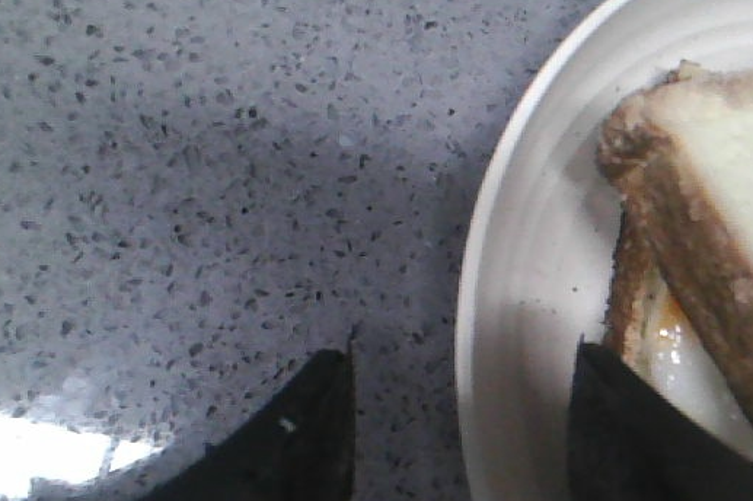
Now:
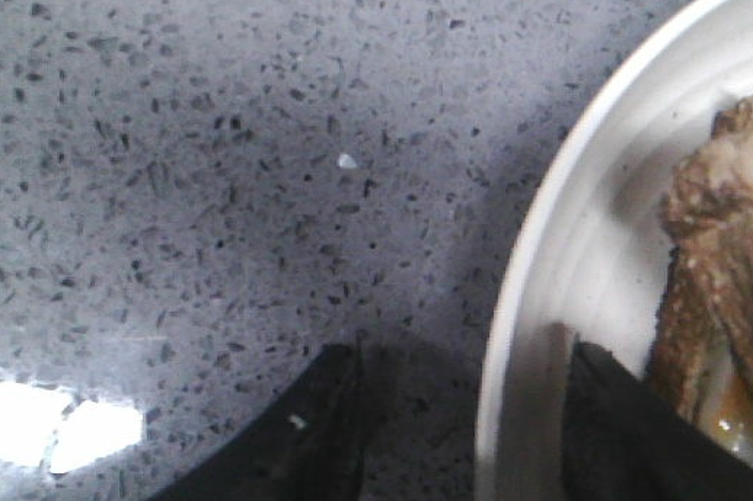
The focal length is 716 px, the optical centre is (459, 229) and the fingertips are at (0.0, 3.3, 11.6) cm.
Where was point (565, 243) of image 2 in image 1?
[529, 197]
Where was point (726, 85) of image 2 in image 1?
[660, 62]
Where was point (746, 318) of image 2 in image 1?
[666, 234]
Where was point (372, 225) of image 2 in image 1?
[368, 191]
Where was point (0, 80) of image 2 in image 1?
[64, 86]
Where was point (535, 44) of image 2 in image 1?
[497, 38]
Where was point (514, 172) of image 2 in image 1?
[486, 145]
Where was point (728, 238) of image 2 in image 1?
[648, 172]
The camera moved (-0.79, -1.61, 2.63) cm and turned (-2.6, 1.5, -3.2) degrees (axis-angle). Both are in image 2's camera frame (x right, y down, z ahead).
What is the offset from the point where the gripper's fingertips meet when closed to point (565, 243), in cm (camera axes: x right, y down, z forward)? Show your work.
Match in image 1: (529, 197)
Lens distortion: small
Without the rotation = (529, 197) rotated by (2.6, -1.5, 3.2) degrees = (513, 168)
Shift in y = 168 - 243 = -75 px
Pixels from centre = 168 - 229 = -61 px
Depth = (focal length * move down - pixels from centre * move ahead) / shift = (716 * (-1.61) - (-61) * 2.63) / (-75) = (-1152.76 - (-160.43)) / (-75) = -992.33 / (-75) = 13.2 cm
Right of the camera = (x - centre x) * depth / focal length = (565 - 459) * 13.2 / 716 = 2.0 cm
Down from the camera = (y - centre y) * depth / focal length = (243 - 229) * 13.2 / 716 = 0.3 cm
From the fingertips = (right, down, depth) - fingertips = (2.0, 0.3, 13.2) - (0.0, 3.3, 11.6) = (2.0, -3.0, 1.6) cm
Between the fingers? no
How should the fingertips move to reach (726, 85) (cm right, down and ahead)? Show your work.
Match in image 1: (660, 62)
Lens distortion: small
Without the rotation = (660, 62) rotated by (2.6, -1.5, 3.2) degrees = (652, 40)
Shift in x = 652 - 726 = -74 px
Pixels from centre = 652 - 459 = 193 px
Depth = (focal length * move right - pixels from centre * move ahead) / shift = (716 * (-0.79) - 193 * 2.63) / (-74) = (-565.64 - 507.59) / (-74) = -1073.23 / (-74) = 14.5 cm
Right of the camera = (x - centre x) * depth / focal length = (726 - 459) * 14.5 / 716 = 5.4 cm
Down from the camera = (y - centre y) * depth / focal length = (85 - 229) * 14.5 / 716 = -2.9 cm
From the fingertips = (right, down, depth) - fingertips = (5.4, -2.9, 14.5) - (0.0, 3.3, 11.6) = (5.4, -6.2, 2.9) cm
Between the fingers? no
